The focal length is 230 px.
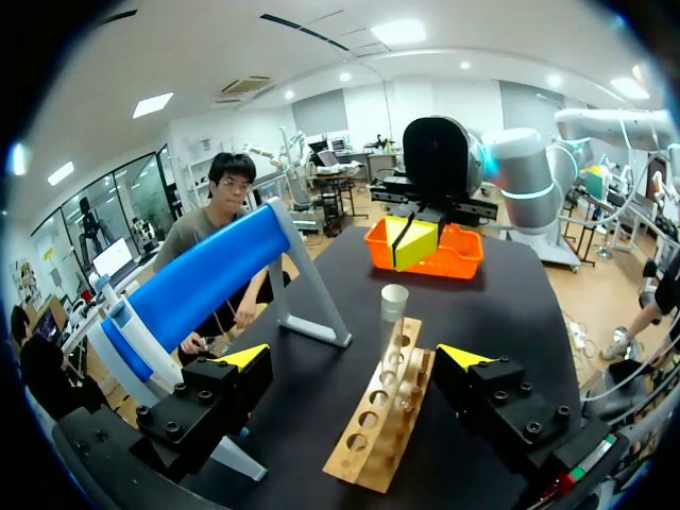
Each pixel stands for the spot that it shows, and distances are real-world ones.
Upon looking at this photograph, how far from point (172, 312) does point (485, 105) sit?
5.499m

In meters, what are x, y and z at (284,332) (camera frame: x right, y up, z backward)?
(-0.139, -0.140, -0.446)

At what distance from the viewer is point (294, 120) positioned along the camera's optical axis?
5.299 meters

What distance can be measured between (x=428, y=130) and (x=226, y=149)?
519.9 cm

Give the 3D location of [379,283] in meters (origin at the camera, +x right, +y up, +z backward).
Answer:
(0.071, -0.043, -0.545)

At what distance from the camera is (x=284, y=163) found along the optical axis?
267.8cm

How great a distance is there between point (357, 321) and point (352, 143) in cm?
564.2

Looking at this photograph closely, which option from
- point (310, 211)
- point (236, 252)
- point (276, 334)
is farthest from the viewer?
point (310, 211)

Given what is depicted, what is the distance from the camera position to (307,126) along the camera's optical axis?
5.262m

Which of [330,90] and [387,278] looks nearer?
[387,278]

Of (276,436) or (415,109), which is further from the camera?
(415,109)

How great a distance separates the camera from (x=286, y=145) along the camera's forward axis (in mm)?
2744

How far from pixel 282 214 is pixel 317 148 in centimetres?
574.9

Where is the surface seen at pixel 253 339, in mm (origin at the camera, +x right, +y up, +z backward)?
(-208, -159, -434)

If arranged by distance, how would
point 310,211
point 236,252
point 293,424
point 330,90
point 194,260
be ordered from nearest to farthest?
point 194,260 < point 236,252 < point 293,424 < point 310,211 < point 330,90

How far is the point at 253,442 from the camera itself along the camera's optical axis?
24.2cm

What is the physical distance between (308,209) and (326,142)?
342.0 cm

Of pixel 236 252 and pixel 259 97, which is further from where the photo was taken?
pixel 259 97

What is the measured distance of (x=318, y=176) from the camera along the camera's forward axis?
2273mm

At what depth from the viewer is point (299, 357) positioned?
0.386 m

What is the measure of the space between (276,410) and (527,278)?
63.5 centimetres

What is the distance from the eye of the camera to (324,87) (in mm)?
4042

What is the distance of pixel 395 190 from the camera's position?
23.3 cm
